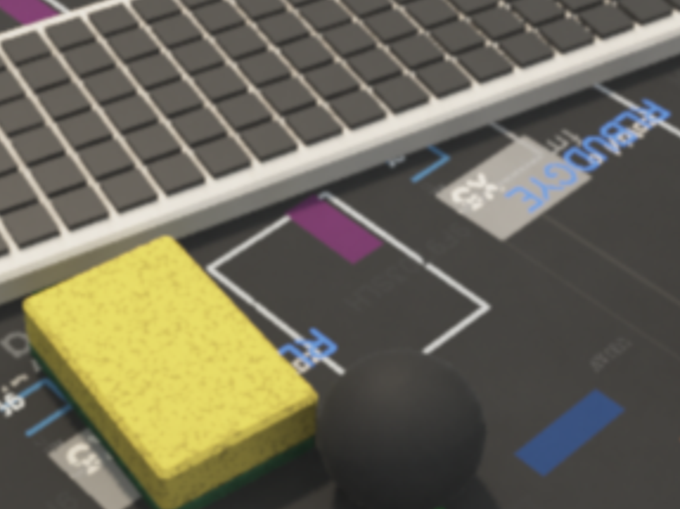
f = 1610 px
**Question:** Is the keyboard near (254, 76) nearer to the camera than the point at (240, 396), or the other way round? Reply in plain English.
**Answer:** The point at (240, 396), I think.

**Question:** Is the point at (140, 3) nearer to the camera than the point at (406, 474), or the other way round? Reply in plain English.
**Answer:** The point at (406, 474), I think.

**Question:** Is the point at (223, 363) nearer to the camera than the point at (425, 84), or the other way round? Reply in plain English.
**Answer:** The point at (223, 363), I think.

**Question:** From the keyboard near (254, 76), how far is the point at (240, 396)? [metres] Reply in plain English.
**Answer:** Roughly 0.169 metres in a straight line.

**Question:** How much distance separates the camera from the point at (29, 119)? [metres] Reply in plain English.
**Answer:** Somewhere near 0.595 metres.

